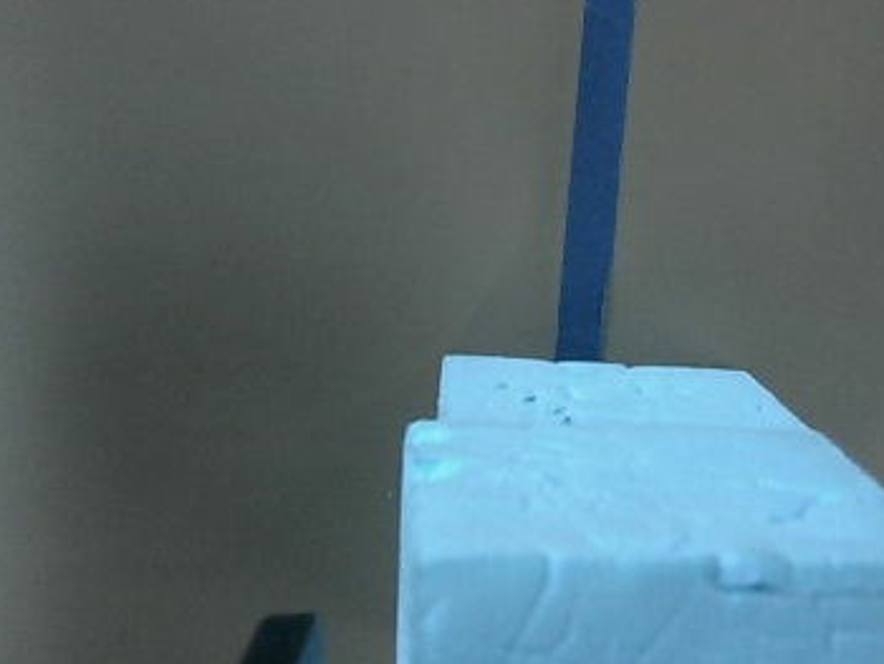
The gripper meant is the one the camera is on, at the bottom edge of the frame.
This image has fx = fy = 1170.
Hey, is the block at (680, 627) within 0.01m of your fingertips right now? Nope
